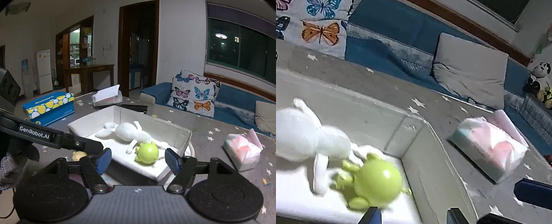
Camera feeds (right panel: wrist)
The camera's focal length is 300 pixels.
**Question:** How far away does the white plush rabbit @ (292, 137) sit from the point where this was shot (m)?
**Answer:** 0.26

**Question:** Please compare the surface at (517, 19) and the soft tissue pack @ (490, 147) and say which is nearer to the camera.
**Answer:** soft tissue pack @ (490, 147)

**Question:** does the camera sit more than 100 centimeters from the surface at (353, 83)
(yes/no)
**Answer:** no

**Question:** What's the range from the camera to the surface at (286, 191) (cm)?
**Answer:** 27

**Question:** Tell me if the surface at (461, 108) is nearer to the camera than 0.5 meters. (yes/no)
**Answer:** no

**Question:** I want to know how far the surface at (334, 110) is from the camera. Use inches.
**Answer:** 14

